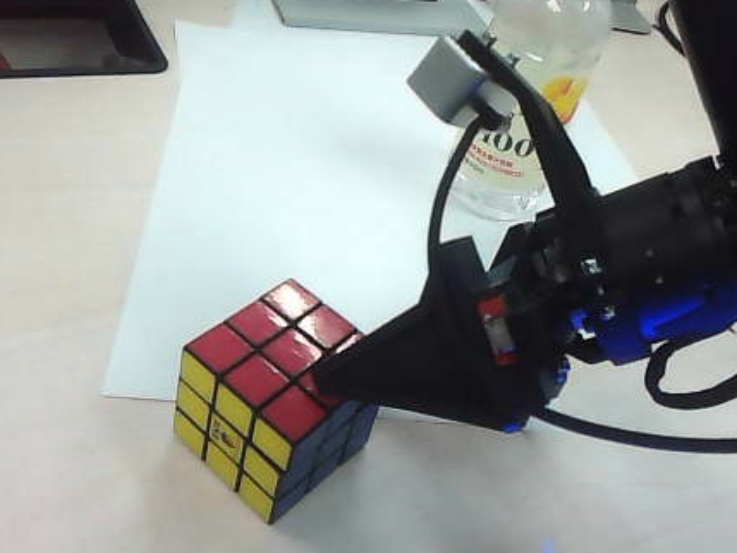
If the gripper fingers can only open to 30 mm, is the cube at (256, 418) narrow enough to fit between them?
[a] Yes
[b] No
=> b
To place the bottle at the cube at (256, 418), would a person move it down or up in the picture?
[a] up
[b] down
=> b
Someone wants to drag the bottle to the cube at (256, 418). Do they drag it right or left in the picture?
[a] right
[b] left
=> b
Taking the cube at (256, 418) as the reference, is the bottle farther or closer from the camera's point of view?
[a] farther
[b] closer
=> a
